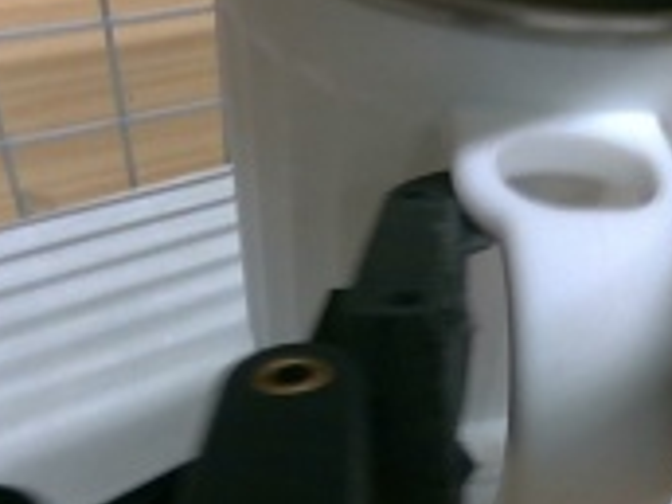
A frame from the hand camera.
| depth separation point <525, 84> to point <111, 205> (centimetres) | 14.7 |
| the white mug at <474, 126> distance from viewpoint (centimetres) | 9.3 |
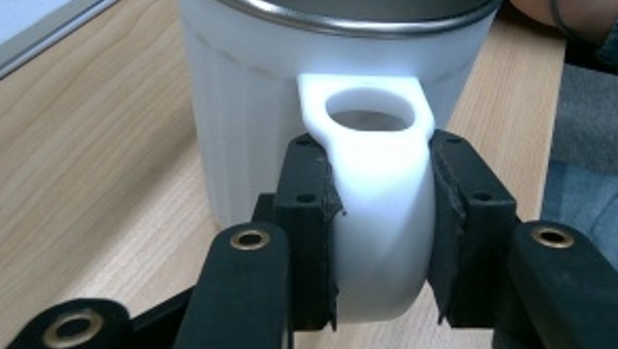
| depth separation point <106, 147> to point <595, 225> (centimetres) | 6.7 |
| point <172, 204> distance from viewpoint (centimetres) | 19.1 |
